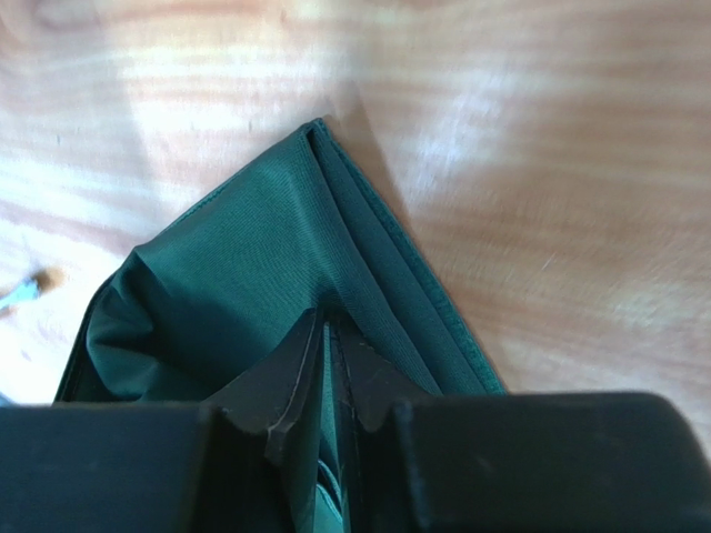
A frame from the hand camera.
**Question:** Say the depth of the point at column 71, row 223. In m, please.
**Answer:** approximately 0.220 meters

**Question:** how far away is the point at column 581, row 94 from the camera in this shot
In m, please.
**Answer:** approximately 0.089 meters

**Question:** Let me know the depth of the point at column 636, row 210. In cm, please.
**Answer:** approximately 9.4 centimeters

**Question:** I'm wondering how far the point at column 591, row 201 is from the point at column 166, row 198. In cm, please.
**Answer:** approximately 13.8 centimeters

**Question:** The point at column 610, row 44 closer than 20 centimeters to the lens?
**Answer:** yes

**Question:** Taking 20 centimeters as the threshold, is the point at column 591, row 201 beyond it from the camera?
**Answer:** no

